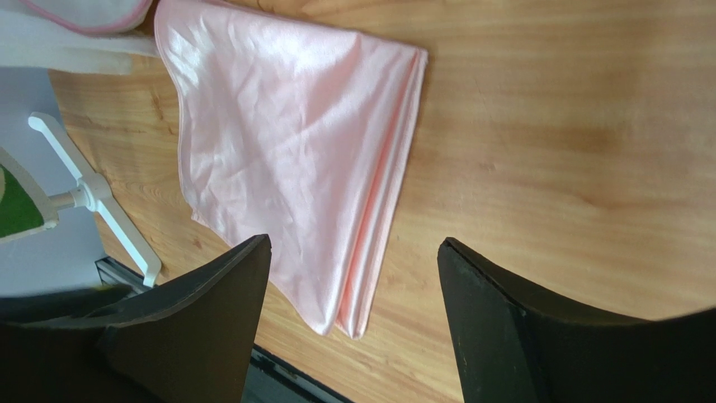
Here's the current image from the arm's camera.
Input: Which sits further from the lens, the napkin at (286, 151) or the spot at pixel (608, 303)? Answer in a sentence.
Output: That's the napkin at (286, 151).
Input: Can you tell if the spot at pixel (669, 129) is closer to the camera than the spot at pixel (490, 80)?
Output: Yes.
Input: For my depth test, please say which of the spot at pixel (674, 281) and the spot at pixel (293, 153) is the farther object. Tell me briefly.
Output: Probably the spot at pixel (293, 153).
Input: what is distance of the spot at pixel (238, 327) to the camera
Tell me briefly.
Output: Roughly 10.9 centimetres.
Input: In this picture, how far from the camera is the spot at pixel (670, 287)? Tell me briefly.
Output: About 17.7 centimetres from the camera.
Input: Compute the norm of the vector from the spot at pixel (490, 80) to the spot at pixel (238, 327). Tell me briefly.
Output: 17.3 centimetres or so.
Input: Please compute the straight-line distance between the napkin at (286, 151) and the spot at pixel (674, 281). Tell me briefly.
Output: Just about 26.4 centimetres.
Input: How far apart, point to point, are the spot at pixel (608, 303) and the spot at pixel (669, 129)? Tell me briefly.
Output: Around 9.6 centimetres, point to point.
